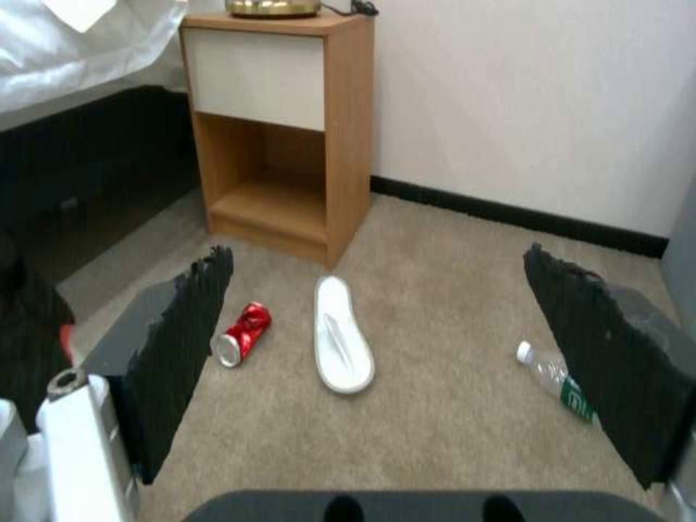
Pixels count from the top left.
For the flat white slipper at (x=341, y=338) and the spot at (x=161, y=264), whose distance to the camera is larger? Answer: The spot at (x=161, y=264), it's more distant.
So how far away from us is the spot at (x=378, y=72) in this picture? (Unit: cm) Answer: I'd say 107.4 cm.
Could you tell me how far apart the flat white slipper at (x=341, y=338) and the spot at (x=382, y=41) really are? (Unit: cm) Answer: Best guess: 69.7 cm.
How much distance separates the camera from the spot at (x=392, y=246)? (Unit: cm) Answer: 99.0 cm.
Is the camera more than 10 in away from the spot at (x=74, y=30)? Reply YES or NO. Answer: YES.
